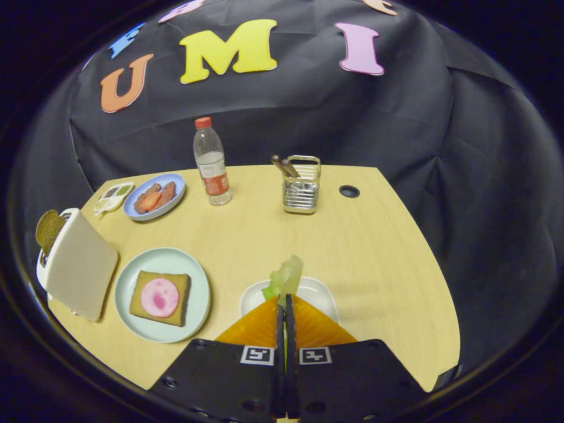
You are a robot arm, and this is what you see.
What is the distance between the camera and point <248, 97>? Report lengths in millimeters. 533 mm.
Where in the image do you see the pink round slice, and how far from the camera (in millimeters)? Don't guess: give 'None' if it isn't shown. <160, 297>, 223 mm
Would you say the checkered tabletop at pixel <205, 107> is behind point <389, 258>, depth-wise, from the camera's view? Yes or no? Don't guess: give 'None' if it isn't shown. None
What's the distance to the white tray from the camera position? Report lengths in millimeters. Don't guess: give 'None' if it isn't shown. 262 mm.
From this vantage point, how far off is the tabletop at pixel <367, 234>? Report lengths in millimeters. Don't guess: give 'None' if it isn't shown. 365 mm.
